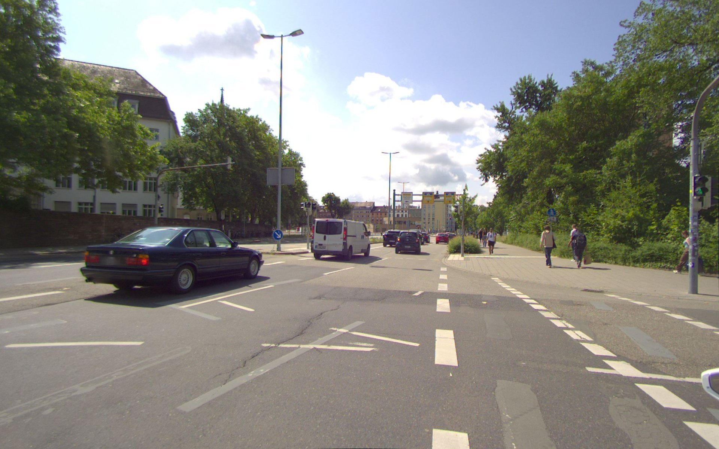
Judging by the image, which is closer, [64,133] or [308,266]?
[308,266]

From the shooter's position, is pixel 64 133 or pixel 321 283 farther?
pixel 64 133

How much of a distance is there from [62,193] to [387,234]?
4083 cm

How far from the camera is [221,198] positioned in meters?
43.5

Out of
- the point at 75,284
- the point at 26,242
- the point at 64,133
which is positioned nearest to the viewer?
the point at 75,284

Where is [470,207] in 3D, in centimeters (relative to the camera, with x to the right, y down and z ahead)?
(1051, -189, 3581)

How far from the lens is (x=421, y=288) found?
925 cm

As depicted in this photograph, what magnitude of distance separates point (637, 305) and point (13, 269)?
54.6 feet

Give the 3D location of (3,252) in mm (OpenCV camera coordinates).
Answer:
(-18482, 1221, 19024)

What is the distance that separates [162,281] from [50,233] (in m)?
23.9

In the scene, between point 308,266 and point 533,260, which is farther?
point 533,260

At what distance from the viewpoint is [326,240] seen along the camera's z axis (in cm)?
1751

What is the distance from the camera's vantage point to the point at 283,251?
20.3 metres

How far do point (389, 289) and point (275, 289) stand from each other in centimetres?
271

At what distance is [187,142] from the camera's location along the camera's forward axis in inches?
1693

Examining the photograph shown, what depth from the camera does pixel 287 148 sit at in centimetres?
5615

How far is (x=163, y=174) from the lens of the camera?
139ft

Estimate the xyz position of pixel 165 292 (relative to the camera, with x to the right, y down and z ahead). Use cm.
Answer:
(-397, 127, 744)

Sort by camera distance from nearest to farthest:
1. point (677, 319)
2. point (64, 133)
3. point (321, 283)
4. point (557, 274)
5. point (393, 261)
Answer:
1. point (677, 319)
2. point (321, 283)
3. point (557, 274)
4. point (393, 261)
5. point (64, 133)

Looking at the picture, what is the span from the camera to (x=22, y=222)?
74.5 feet

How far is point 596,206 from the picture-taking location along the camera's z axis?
19.9 metres

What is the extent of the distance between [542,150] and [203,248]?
31.9 meters

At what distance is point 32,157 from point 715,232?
30132 millimetres
